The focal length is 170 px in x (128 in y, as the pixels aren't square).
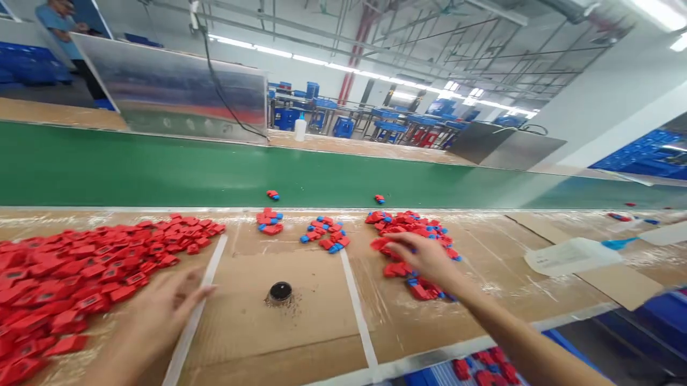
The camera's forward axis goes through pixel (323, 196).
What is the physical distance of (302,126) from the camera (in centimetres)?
102.0

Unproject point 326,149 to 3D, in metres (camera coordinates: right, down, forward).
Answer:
(0.016, -0.376, 1.036)

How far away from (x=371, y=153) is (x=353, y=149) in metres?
0.12

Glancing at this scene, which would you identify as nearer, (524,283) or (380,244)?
(380,244)

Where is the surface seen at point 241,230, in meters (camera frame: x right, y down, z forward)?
(-0.202, 0.111, 0.418)

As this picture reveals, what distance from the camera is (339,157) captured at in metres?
1.03

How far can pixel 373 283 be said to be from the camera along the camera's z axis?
1.199ft

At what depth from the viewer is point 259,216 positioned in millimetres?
441

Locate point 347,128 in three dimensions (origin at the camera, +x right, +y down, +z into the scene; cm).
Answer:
(51.1, -198.9, 376.3)

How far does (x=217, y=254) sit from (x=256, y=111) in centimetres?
82.0

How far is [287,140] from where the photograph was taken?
3.495ft

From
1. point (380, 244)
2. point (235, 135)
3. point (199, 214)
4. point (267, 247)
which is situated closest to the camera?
point (380, 244)

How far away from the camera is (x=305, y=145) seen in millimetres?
1037

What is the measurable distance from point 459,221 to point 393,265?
433 millimetres

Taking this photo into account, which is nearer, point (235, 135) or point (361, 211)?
point (361, 211)

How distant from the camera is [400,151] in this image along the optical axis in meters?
1.34

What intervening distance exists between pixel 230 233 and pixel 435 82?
11.82m

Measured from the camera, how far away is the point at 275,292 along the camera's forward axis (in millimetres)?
281

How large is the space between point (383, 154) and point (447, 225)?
2.507 ft

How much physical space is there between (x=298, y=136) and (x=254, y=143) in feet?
0.94

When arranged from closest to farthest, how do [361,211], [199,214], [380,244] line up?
[380,244] → [199,214] → [361,211]

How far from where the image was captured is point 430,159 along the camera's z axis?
1364mm
